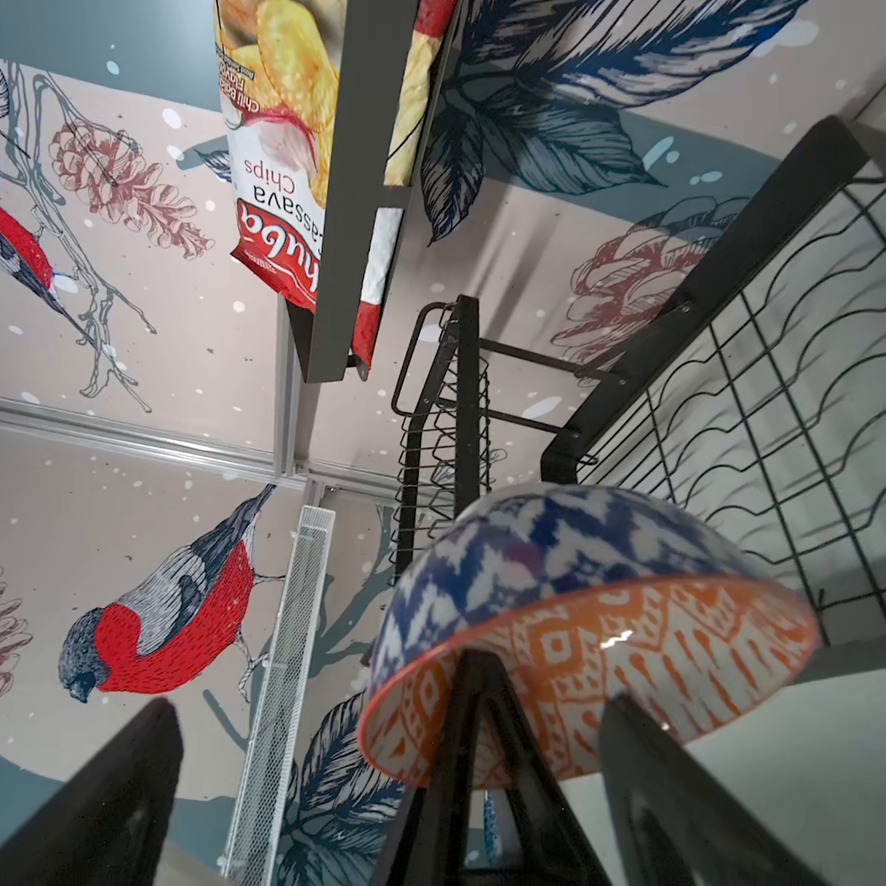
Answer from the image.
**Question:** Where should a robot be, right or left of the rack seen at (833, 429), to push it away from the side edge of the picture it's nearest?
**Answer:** right

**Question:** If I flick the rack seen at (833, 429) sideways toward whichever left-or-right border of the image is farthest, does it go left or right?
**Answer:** left

